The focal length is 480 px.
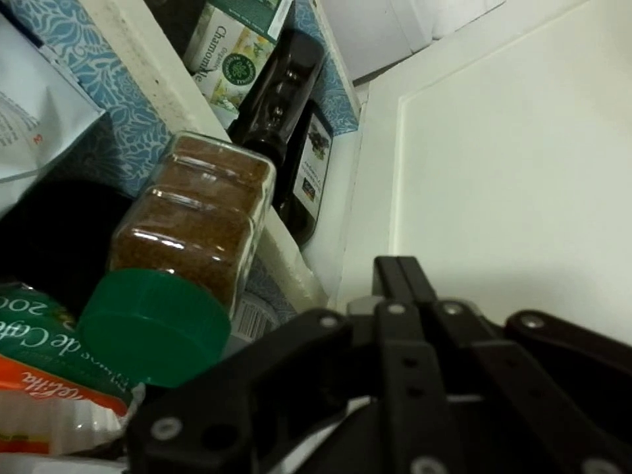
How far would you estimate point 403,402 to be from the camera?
86 mm

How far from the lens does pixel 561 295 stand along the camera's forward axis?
0.27m

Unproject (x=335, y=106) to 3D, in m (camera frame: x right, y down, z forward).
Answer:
(0.023, -0.158, 0.584)

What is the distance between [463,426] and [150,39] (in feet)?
0.75

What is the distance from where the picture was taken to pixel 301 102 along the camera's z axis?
0.47m

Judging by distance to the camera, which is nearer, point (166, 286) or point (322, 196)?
point (166, 286)

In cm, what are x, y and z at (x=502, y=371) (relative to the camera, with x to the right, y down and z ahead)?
(3.7, 2.6, 9.6)

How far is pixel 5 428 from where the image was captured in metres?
0.28

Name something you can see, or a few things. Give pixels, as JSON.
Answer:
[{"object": "glass jar", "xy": [184, 247]}]

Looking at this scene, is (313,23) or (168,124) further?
(313,23)

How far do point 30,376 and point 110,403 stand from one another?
43mm

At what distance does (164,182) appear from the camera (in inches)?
9.13

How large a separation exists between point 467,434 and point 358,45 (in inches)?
24.04

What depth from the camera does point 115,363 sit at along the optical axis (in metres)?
0.22

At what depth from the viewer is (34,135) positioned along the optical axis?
0.717 ft

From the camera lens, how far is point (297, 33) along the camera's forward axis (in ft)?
1.64

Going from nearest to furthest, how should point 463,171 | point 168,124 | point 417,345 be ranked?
point 417,345, point 168,124, point 463,171

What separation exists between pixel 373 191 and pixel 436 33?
0.998 feet
